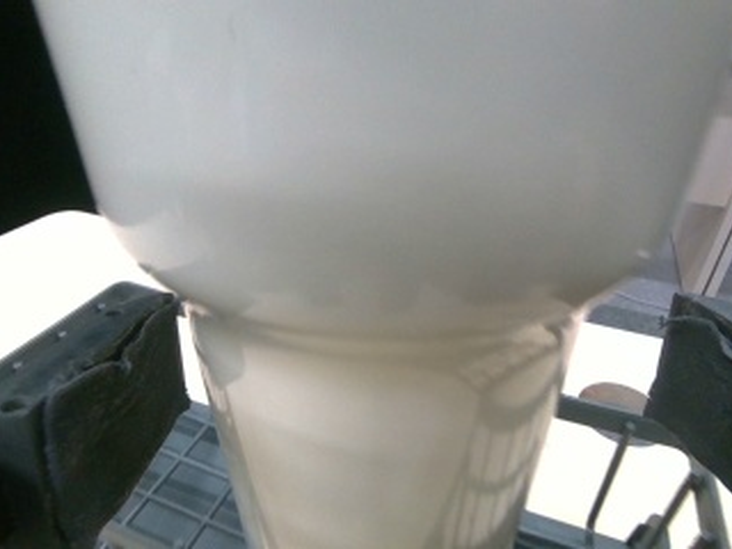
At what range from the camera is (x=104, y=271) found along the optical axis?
1.407ft

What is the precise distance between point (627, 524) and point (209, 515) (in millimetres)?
195

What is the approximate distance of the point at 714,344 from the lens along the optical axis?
0.076 m

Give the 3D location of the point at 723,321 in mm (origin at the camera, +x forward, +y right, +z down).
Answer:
(77, 56, 7)

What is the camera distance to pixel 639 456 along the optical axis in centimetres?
26.8

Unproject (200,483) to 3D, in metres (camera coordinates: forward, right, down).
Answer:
(0.226, -0.076, 0.096)

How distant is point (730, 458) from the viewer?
73 mm

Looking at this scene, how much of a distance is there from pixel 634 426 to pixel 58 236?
0.512 meters

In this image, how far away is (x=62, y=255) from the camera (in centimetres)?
45.6

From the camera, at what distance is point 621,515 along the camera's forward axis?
239mm

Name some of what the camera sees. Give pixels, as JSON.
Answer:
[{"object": "tumbler", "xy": [390, 229]}]

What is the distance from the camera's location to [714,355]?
75 millimetres

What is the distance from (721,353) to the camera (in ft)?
0.244
